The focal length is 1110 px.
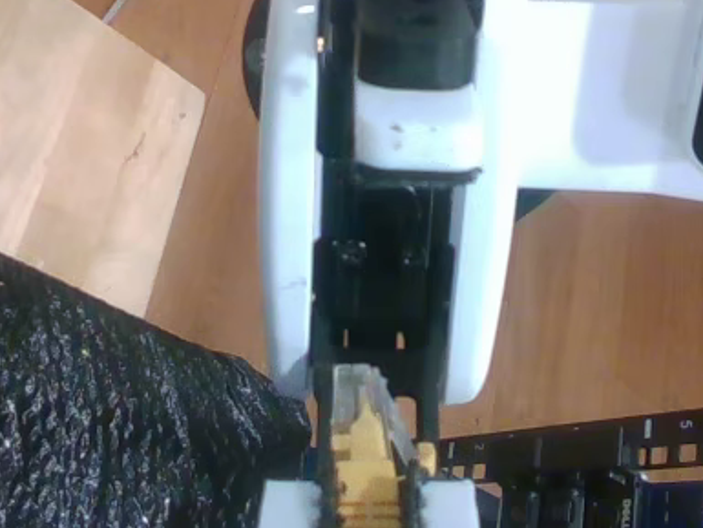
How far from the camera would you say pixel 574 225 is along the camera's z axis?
95.07 inches

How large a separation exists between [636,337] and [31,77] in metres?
2.079

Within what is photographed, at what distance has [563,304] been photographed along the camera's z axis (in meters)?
2.341

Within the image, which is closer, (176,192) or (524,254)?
(176,192)

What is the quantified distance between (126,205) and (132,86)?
7.6cm

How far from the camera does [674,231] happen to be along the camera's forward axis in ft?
8.940

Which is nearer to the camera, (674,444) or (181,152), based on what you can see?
(674,444)

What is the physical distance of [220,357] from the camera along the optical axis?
64.2 cm

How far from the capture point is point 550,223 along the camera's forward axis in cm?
235.3

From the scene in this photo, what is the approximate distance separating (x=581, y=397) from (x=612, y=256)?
36.1cm

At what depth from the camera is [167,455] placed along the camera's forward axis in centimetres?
58.6

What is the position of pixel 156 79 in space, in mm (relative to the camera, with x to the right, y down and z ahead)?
(-123, -116, 705)

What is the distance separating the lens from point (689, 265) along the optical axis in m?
2.753

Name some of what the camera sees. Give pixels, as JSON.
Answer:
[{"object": "plug", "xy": [360, 421]}]

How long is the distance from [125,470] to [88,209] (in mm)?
165

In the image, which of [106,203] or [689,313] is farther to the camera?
[689,313]

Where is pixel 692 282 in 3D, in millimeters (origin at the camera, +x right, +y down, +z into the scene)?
(850, 45, 2756)

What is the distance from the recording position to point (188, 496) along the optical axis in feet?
1.946
